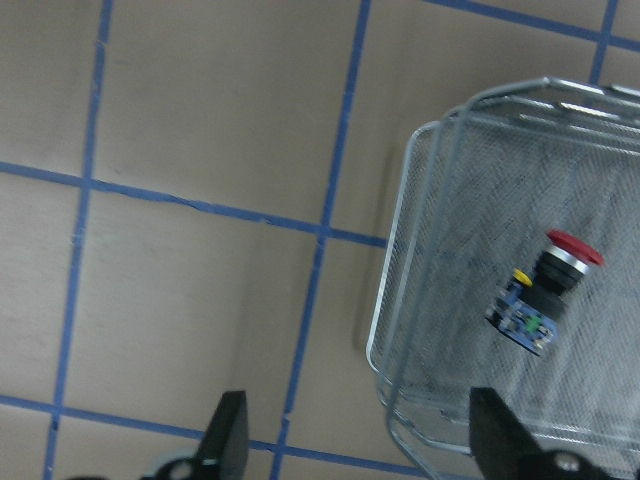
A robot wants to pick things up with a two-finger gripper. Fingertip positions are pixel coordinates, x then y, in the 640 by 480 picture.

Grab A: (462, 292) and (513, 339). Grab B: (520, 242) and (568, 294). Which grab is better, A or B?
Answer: B

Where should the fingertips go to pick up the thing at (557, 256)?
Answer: [[493, 263], [572, 309]]

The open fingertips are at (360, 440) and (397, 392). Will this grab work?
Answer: No

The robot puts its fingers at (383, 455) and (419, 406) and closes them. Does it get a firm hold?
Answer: Yes

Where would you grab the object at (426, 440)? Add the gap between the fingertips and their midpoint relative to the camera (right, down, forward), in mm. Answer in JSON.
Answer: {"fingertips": [[393, 457], [426, 420]], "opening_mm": 54, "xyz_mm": [89, 214, 488]}

